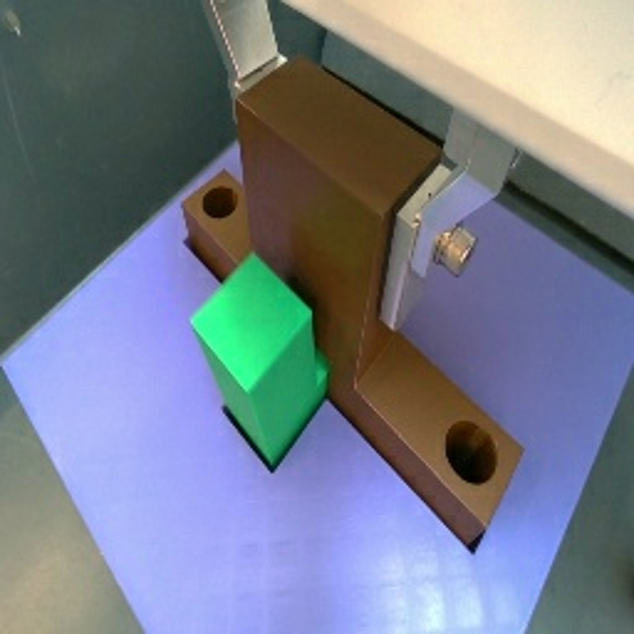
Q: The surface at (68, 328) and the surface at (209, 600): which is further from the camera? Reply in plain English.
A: I'd go with the surface at (68, 328).
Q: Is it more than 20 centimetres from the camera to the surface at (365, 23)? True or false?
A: False.
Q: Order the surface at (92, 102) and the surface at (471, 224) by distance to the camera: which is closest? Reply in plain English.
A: the surface at (471, 224)
